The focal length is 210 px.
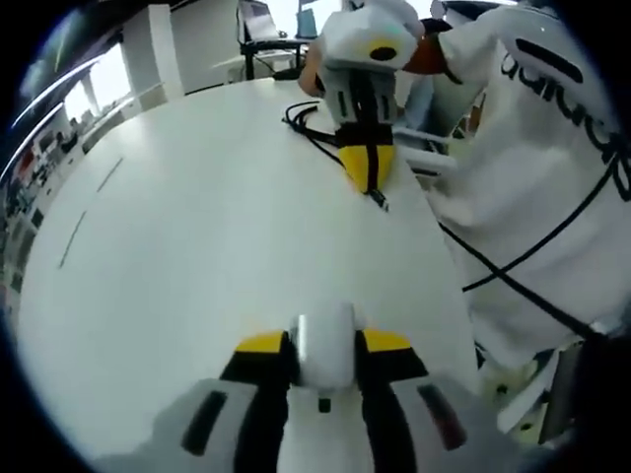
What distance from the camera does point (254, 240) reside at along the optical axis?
0.171 m

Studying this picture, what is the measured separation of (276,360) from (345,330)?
0.042 m

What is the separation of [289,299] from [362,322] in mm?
54

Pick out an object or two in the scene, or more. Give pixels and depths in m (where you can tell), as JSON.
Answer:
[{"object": "white table", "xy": [197, 246], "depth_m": 0.166}, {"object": "laptop", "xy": [258, 20]}, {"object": "white shirt", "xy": [532, 148]}, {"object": "white charger adapter", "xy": [323, 355], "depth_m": 0.093}]

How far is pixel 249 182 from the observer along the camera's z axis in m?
0.215

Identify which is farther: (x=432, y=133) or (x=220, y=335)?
(x=432, y=133)

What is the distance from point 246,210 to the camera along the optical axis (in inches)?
7.53

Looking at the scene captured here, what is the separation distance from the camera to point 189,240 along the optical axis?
0.170 metres

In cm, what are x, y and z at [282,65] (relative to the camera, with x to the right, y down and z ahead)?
(-48.6, -218.3, 198.1)

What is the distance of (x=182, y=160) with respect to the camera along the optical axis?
255mm

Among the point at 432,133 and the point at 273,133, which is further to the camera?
the point at 432,133

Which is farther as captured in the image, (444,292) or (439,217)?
(439,217)

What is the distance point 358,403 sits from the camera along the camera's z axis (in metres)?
0.099

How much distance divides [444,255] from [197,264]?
0.218 m

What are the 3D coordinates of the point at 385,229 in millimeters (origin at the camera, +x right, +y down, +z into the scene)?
(59, -6, 180)

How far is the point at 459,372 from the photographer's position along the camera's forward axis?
0.338ft

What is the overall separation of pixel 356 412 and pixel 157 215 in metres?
0.272

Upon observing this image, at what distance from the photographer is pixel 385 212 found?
191 millimetres
